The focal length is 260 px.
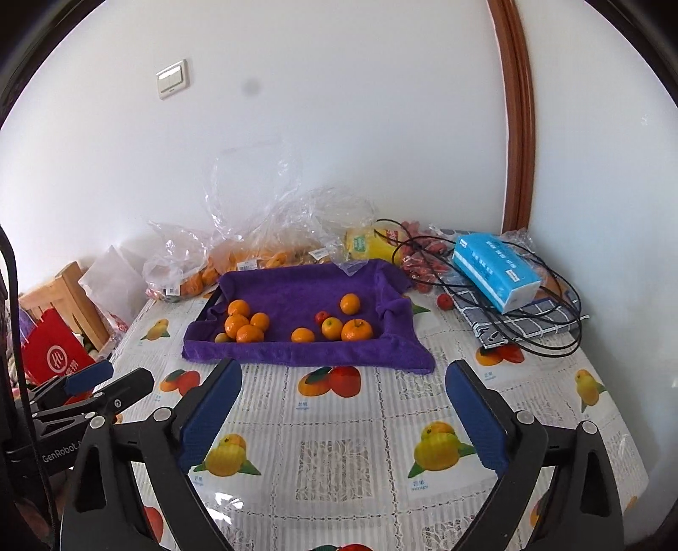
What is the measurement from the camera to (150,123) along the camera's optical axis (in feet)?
1.37

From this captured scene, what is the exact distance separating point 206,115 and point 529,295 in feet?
2.45

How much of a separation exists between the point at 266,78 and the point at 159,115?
28.7 centimetres

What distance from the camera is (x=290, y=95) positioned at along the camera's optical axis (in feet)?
1.42

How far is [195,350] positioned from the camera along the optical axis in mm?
355

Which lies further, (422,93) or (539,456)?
(422,93)

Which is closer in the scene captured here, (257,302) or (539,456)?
(539,456)

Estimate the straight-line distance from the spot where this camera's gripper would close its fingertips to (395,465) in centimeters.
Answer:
18.5

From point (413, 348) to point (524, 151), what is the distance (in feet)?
1.78

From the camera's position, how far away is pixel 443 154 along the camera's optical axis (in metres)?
0.51

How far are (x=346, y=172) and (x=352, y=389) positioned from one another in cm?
44.8

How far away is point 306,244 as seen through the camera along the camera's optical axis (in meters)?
0.53

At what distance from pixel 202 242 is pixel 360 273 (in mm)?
305

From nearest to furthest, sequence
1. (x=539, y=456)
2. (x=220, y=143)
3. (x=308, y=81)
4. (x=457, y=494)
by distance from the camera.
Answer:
(x=539, y=456) → (x=457, y=494) → (x=308, y=81) → (x=220, y=143)

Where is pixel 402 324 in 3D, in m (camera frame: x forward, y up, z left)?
(0.370, -0.053, -0.085)

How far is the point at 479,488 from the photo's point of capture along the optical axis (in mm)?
180

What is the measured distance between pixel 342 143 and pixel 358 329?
0.40 m

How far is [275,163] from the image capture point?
1.407ft

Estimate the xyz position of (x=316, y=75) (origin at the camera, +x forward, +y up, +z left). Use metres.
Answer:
(0.410, 0.445, 0.057)

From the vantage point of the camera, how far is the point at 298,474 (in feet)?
0.74

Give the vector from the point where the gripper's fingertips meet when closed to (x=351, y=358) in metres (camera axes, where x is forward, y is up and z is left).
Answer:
(0.209, -0.056, -0.008)

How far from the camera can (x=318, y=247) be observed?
55.1cm

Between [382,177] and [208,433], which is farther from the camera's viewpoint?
[382,177]

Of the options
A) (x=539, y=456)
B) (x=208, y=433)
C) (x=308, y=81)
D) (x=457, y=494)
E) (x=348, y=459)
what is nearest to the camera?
(x=539, y=456)

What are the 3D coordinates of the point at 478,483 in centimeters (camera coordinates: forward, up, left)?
(18.5, -20.0, -13.8)

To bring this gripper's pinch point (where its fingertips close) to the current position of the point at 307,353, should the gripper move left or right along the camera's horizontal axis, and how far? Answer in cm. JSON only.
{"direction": "left", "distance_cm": 5.1}

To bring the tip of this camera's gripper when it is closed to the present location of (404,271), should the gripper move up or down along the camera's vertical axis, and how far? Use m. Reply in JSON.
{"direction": "up", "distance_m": 0.067}
